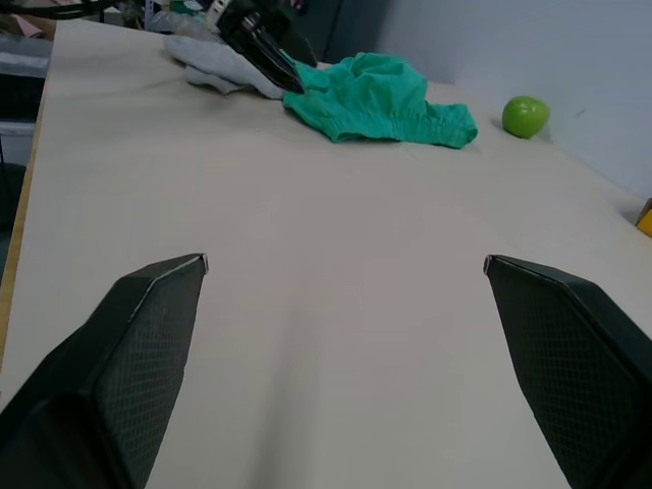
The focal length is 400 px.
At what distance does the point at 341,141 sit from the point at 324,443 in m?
0.38

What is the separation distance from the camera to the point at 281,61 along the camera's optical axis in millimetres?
396

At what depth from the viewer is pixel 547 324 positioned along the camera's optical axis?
74mm

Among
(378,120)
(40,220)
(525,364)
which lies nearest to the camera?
(525,364)

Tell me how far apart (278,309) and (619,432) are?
0.19m

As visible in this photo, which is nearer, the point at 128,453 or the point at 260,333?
the point at 128,453

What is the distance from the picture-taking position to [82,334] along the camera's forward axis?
0.06 metres

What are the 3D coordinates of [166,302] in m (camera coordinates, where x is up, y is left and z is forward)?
(-0.012, 0.030, 0.076)

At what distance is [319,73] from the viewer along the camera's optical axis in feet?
1.75

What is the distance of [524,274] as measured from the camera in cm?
8.4

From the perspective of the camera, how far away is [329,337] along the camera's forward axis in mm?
221

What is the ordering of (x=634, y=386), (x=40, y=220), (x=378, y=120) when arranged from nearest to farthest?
1. (x=634, y=386)
2. (x=40, y=220)
3. (x=378, y=120)

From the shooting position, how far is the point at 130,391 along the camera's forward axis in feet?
0.20

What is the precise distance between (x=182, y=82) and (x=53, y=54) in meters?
0.15

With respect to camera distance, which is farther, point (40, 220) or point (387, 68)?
point (387, 68)

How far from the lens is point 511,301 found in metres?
0.09

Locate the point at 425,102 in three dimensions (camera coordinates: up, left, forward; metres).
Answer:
(0.186, -0.133, 0.534)

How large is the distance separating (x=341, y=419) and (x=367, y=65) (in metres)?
0.48

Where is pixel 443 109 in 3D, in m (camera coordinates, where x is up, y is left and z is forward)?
(0.187, -0.167, 0.565)

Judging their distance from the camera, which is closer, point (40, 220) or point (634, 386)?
point (634, 386)

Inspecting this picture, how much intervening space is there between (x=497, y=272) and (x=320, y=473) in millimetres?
117

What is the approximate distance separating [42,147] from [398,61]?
0.42 m

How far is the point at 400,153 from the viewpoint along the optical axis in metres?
0.51
